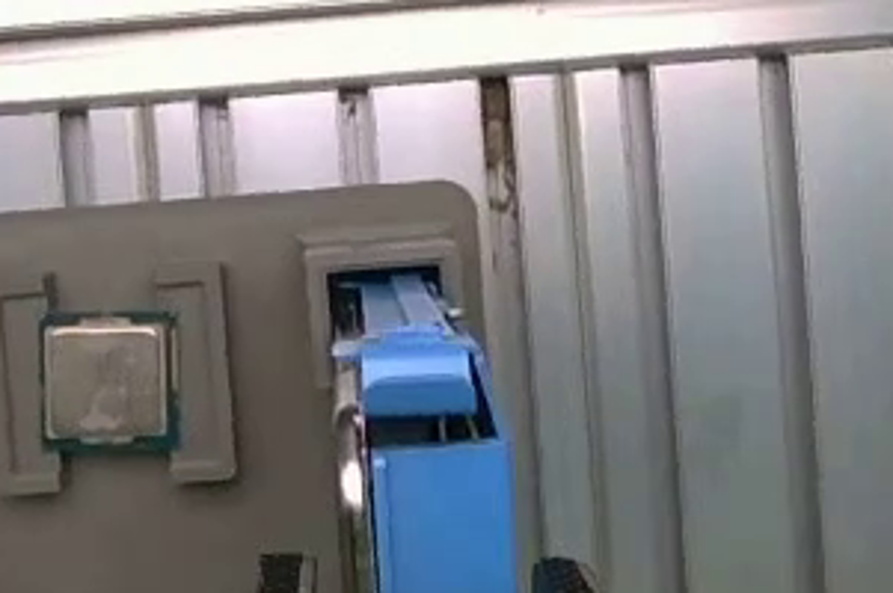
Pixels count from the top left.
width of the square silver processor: 33 millimetres.
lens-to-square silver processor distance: 313 millimetres.
